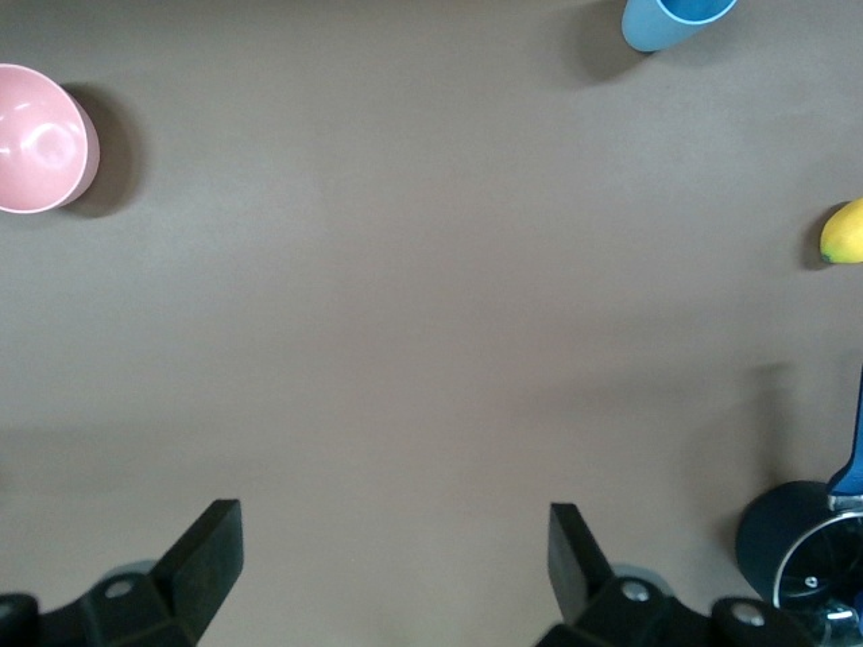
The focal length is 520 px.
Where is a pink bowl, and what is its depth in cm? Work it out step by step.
Location: (49, 142)
Endpoints: (49, 78), (49, 208)
Size in the image = 208 − 78 = 130 px
Real size ≈ 12.6 cm
Distance from the camera = focal length × real size / size in the image = 520 × 12.6 / 130 = 50.4 cm
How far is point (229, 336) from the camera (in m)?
0.58
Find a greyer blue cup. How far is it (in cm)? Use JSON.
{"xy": [657, 26], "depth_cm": 47.1}
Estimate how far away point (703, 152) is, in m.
0.55
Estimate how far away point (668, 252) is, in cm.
56.6
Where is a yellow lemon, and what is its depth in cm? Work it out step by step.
Location: (843, 229)
Endpoints: (841, 209), (841, 262)
Size in the image = 262 − 209 = 53 px
Real size ≈ 5.4 cm
Distance from the camera = focal length × real size / size in the image = 520 × 5.4 / 53 = 53.0 cm
